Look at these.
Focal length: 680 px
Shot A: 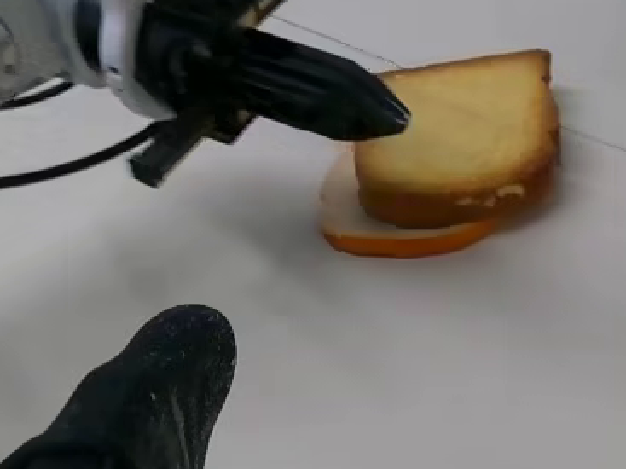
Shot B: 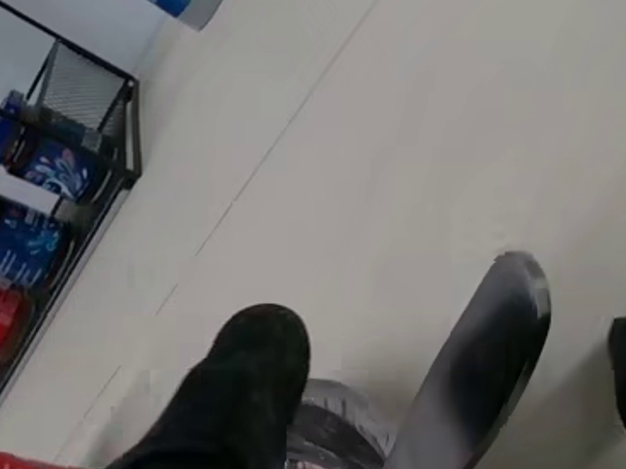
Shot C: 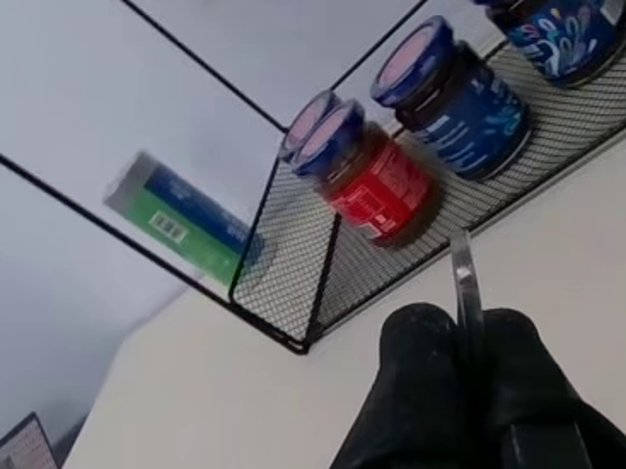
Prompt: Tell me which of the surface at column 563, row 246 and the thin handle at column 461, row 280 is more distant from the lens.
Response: the surface at column 563, row 246

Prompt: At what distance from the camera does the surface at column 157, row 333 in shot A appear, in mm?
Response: ~90 millimetres

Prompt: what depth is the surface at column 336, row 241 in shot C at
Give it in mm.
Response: ~507 millimetres

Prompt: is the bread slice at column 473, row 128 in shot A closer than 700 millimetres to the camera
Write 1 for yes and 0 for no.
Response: 1

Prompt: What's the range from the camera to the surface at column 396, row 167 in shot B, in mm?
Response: ~198 millimetres

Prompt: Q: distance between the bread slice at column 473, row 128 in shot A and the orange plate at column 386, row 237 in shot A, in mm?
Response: ~75 millimetres

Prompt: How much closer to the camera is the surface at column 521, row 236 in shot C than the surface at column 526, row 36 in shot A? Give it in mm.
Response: 135 millimetres

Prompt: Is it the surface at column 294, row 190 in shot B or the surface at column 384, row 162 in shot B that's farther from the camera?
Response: the surface at column 294, row 190 in shot B

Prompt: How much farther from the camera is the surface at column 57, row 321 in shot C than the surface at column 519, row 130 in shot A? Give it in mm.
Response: 548 millimetres

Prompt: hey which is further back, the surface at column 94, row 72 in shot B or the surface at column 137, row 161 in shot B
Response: the surface at column 94, row 72 in shot B

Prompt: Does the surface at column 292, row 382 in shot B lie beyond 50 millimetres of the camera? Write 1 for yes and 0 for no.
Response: 1

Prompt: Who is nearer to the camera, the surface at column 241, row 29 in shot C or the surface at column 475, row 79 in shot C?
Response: the surface at column 475, row 79 in shot C

